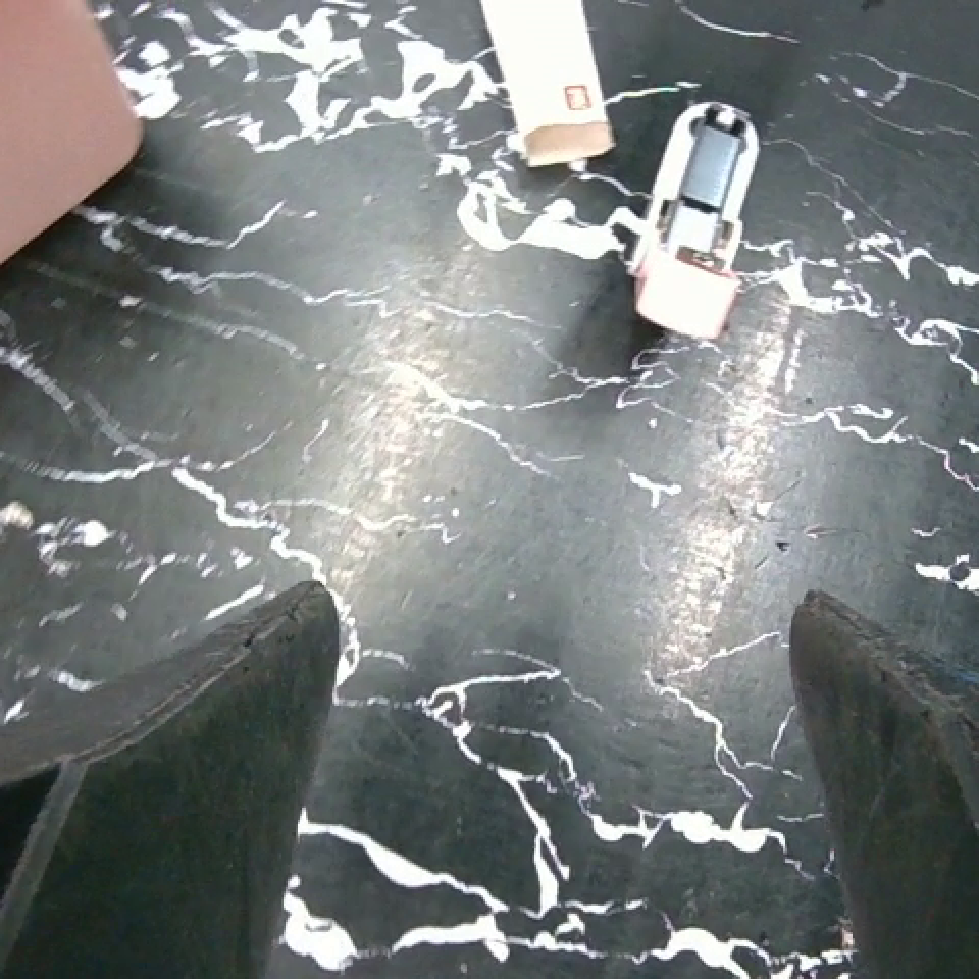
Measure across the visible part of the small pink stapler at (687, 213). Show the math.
Actual span ≈ 2.9 cm
Edges: (650, 201), (741, 232)
Apparent span = sqrt((741 - 650)^2 + (232 - 201)^2) = 96 px
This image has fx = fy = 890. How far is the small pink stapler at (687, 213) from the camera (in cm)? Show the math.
Depth = focal length * actual span / apparent span = 890 * 2.9 / 96 = 26.9 cm
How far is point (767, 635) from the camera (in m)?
0.269
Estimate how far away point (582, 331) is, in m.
0.274
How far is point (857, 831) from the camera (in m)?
0.112
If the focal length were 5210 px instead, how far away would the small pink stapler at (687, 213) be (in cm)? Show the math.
Depth = focal length * actual span / apparent span = 5210 * 2.9 / 96 = 157.4 cm
